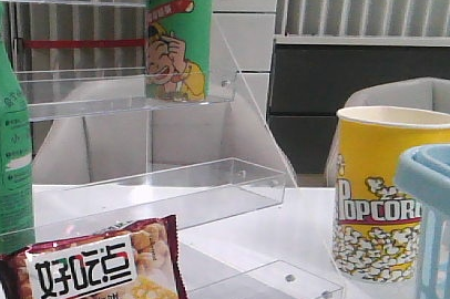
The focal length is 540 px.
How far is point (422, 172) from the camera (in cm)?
32.9
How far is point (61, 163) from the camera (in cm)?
101.9
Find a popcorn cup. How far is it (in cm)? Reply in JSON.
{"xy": [377, 218], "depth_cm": 57.0}
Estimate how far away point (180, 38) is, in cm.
51.4
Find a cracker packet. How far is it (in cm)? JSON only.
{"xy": [123, 265], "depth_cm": 38.4}
